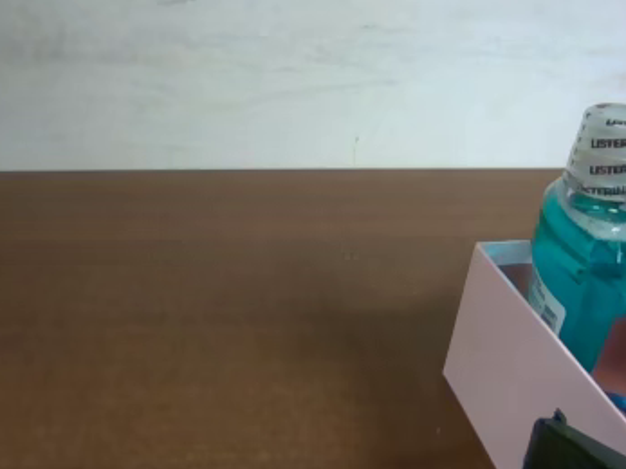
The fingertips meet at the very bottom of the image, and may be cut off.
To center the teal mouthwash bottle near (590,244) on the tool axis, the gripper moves 14 centimetres right and 3 centimetres down.
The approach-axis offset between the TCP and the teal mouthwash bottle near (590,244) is 15 centimetres.
